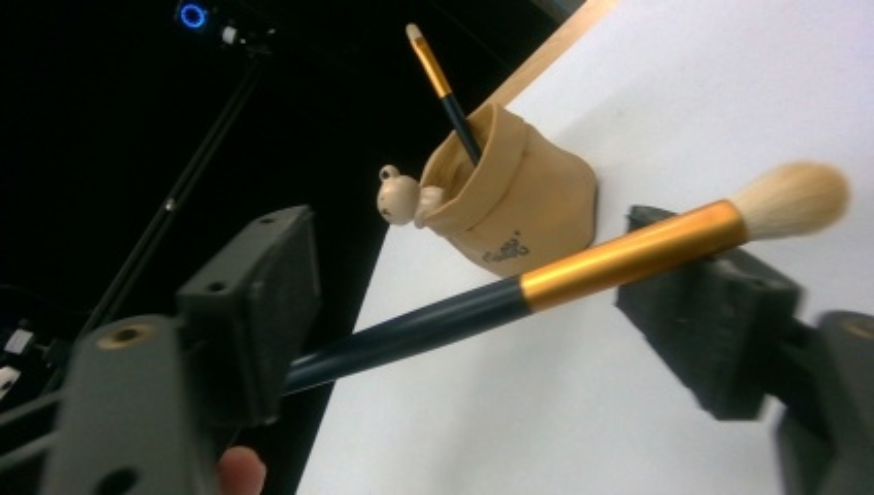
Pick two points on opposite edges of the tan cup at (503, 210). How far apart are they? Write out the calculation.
True size ≈ 7.8 cm
Edges: (470, 260), (549, 143)
Size in the image = √((549 - 470)² + (260 - 143)²) = 141 px
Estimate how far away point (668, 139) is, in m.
0.220
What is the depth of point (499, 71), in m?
1.404
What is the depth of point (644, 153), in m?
0.231
